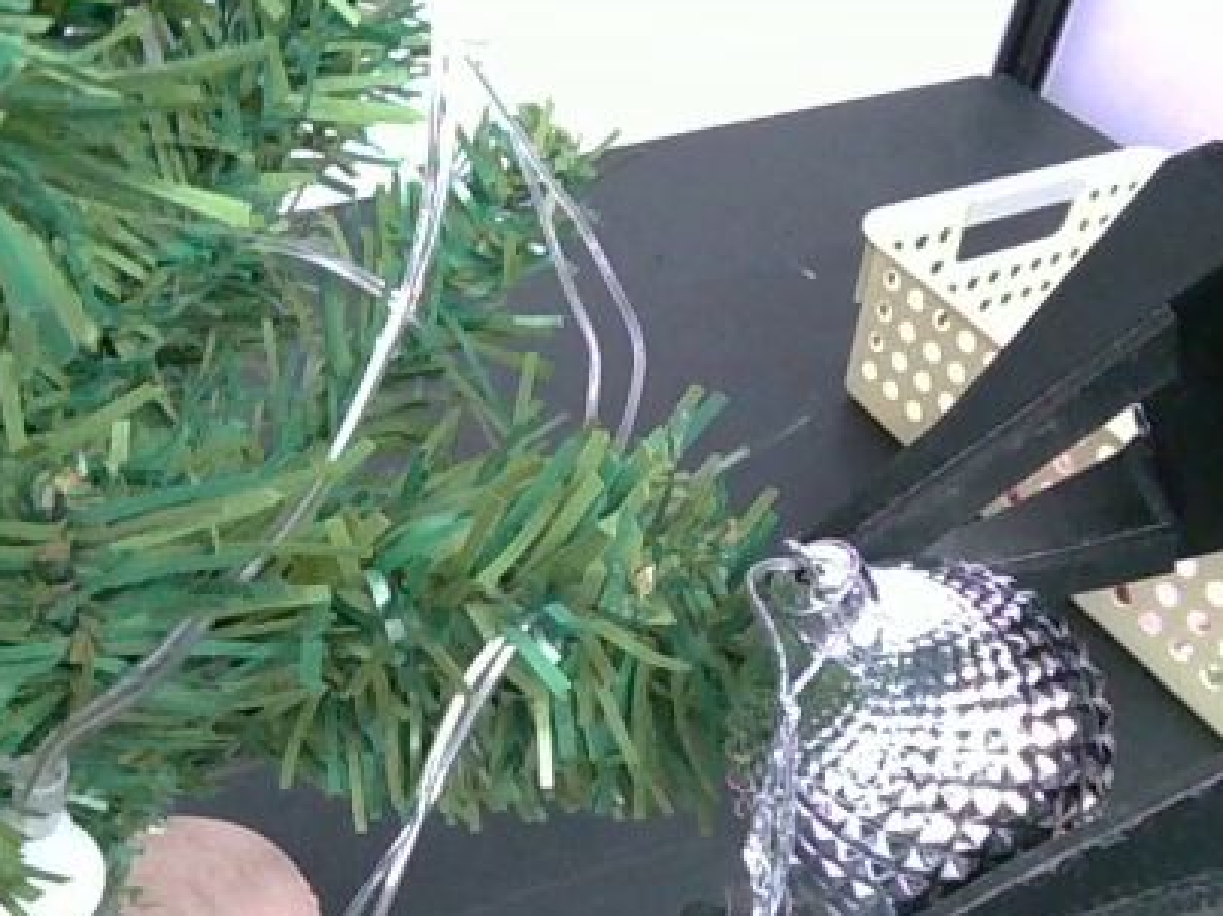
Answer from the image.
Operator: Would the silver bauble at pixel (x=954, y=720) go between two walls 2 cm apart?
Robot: no
